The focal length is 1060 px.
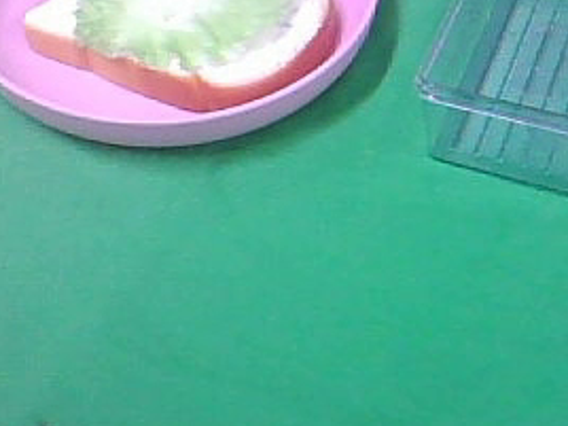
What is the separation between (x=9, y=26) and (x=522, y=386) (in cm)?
30.2

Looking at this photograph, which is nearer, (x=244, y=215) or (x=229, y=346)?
(x=229, y=346)

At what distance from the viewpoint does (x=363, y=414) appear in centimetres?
39.2

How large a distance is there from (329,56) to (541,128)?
11.6 centimetres

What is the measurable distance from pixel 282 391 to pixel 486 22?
23.1 cm

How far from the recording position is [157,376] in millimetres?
409

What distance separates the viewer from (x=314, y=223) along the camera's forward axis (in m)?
0.452

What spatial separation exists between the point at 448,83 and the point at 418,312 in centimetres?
11.9

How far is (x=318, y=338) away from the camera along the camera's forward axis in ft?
1.362

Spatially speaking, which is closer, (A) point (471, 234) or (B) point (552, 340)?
(B) point (552, 340)

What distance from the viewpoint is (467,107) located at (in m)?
0.439

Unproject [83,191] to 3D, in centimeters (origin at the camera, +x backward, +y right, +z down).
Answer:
(-47.1, -8.7, -0.9)

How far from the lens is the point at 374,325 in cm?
41.7

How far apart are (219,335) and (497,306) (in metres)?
0.111

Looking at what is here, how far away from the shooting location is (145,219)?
460 mm

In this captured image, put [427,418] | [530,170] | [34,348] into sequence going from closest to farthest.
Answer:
[427,418], [34,348], [530,170]

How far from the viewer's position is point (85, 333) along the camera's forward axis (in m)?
0.424

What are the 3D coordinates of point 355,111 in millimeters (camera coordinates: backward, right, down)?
(-494, 33, -48)

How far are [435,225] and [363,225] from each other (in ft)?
0.101

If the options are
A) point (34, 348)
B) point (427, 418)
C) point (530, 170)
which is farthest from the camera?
point (530, 170)

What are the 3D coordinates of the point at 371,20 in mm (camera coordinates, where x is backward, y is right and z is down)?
(-498, 42, -91)

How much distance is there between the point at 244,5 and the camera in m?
0.495
